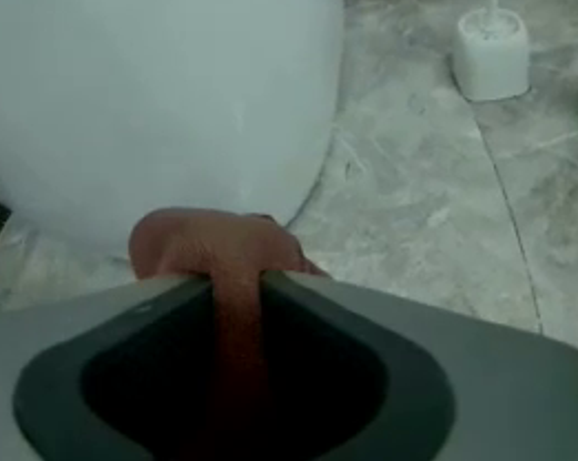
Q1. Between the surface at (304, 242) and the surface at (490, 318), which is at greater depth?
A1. the surface at (304, 242)

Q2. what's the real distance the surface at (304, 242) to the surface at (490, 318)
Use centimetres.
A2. 22.3 centimeters

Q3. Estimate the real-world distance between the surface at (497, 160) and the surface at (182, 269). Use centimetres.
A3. 42.4 centimeters

